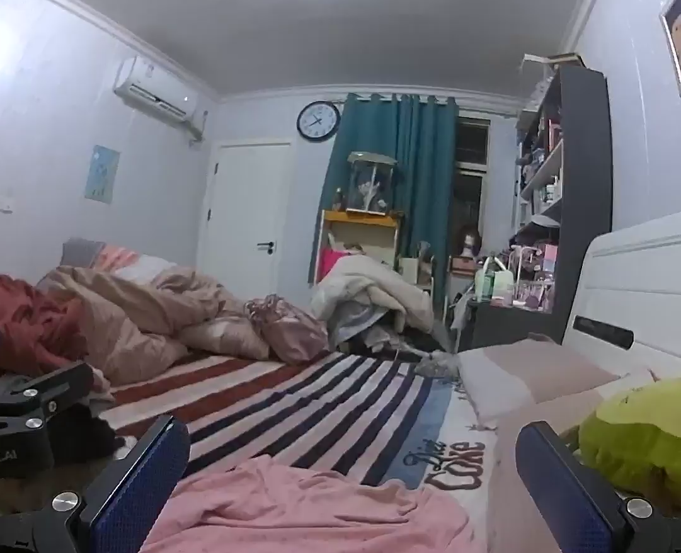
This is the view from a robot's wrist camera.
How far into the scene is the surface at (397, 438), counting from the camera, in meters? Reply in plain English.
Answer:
The surface at (397, 438) sits 0.79 m from the camera.
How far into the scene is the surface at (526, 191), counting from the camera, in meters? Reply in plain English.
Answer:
The surface at (526, 191) sits 2.46 m from the camera.
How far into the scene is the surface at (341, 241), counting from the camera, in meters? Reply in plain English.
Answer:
The surface at (341, 241) sits 3.25 m from the camera.
